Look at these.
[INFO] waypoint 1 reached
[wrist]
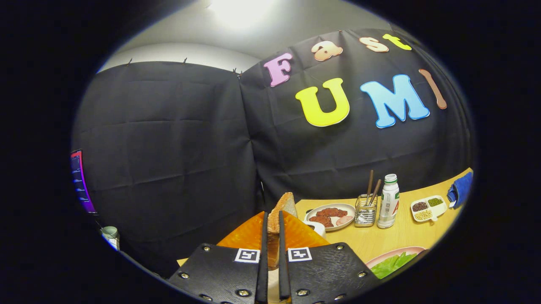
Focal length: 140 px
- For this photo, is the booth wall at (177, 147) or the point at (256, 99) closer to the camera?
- The booth wall at (177, 147)
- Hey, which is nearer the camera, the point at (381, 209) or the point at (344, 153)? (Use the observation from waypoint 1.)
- The point at (381, 209)
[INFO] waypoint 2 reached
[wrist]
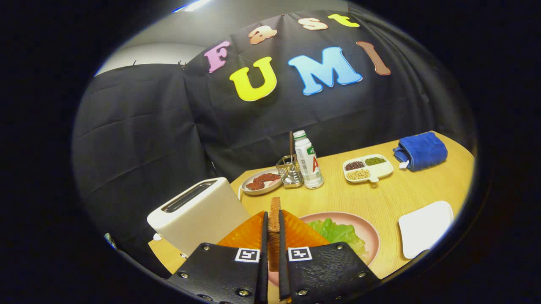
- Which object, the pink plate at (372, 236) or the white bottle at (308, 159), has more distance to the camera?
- The white bottle
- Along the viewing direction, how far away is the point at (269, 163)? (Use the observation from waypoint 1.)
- 104.4 cm
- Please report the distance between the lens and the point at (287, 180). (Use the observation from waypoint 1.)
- 96.3 cm
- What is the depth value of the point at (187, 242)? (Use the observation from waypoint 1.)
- 53.3 cm
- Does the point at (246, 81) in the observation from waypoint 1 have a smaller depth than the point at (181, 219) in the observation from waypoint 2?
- Nope
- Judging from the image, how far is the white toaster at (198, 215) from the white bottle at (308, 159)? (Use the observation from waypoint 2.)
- 33.2 cm
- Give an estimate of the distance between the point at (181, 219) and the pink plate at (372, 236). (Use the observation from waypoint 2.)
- 33.1 cm
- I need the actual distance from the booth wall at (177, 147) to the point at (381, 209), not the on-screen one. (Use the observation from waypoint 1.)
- 96.6 cm
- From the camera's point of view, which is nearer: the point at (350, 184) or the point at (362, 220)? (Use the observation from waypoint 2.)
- The point at (362, 220)
